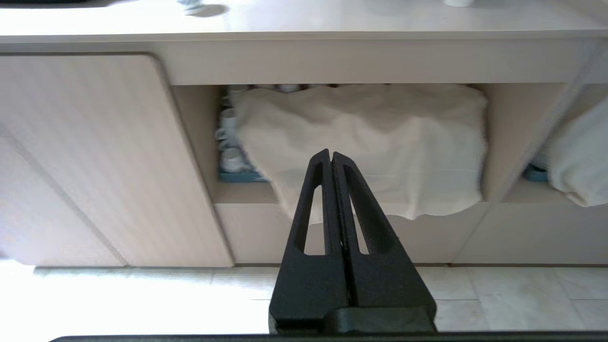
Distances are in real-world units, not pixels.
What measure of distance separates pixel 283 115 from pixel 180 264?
2.286 ft

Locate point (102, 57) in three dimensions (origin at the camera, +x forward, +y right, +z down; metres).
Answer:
(0.568, -0.375, -0.215)

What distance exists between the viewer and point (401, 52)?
22.33 inches

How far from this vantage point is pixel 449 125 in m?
0.836

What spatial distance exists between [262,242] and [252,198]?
20.8cm

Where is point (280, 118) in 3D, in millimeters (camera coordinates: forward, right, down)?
(870, -69, -155)

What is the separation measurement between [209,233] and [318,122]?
0.500m

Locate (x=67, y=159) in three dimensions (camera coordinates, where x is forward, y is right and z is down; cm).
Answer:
(76.0, -58.9, -3.5)

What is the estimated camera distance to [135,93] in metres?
0.624

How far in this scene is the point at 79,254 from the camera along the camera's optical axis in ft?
3.608

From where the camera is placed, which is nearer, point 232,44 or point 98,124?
point 232,44

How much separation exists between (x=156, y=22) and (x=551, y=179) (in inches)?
43.20

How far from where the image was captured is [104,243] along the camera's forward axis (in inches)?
41.10

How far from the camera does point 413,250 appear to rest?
108.2 cm

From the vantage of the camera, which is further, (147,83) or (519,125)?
(519,125)

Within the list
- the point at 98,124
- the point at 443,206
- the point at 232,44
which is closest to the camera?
the point at 232,44

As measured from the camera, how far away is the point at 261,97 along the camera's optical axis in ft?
2.957

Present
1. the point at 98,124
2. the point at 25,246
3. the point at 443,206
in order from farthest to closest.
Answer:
1. the point at 25,246
2. the point at 443,206
3. the point at 98,124

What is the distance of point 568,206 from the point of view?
899 millimetres

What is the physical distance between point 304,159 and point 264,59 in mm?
346

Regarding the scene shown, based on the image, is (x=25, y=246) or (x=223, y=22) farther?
(x=25, y=246)

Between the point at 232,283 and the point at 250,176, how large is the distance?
45.9 cm

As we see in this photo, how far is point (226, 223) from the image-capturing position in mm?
969
